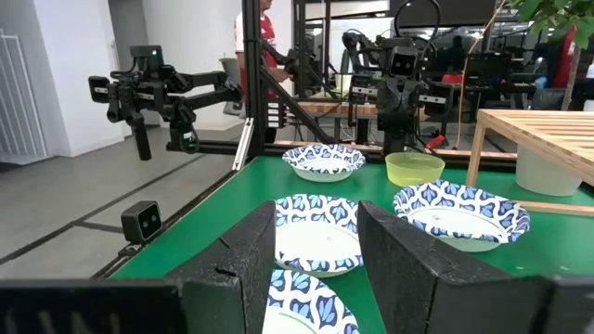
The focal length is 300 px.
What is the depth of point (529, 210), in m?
0.523
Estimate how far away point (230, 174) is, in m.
0.719
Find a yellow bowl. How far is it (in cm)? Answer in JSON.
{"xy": [415, 168], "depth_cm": 67.6}
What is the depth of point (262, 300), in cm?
8.1
